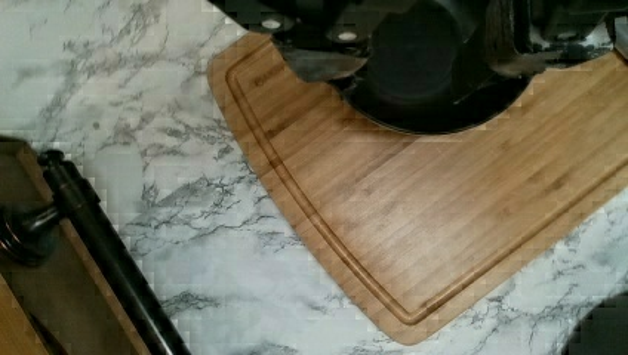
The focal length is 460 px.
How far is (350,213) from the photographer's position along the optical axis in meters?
0.380

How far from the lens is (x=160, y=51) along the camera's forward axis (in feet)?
1.342

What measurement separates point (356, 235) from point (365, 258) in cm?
2.0

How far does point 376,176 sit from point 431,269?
8.9 centimetres

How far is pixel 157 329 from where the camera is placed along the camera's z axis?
12.09 inches

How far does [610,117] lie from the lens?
0.387 meters

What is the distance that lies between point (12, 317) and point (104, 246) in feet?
0.215

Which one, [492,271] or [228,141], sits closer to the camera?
[492,271]

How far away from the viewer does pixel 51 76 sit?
1.343ft

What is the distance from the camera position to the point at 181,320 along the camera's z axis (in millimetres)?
393

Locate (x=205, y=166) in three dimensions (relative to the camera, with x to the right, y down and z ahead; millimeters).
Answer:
(-102, -6, 401)

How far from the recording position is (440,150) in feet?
1.260

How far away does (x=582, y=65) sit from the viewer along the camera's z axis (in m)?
0.390

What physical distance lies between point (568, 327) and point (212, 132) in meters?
0.353

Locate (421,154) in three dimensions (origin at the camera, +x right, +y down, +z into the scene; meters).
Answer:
(0.084, -0.015, 0.384)

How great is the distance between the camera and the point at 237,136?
0.384 meters

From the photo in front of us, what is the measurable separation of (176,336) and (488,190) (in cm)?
26.6

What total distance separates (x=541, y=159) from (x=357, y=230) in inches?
6.51

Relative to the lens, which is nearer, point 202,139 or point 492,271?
point 492,271

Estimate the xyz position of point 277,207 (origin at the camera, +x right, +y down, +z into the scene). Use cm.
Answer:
(-3.8, 3.1, 39.8)
